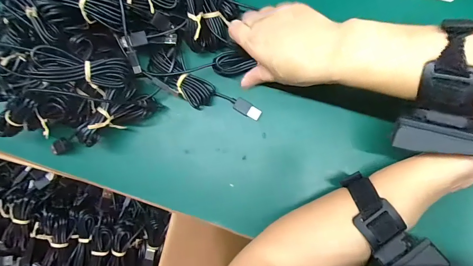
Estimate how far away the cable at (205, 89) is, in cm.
35.2
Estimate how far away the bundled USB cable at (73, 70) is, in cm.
31.4
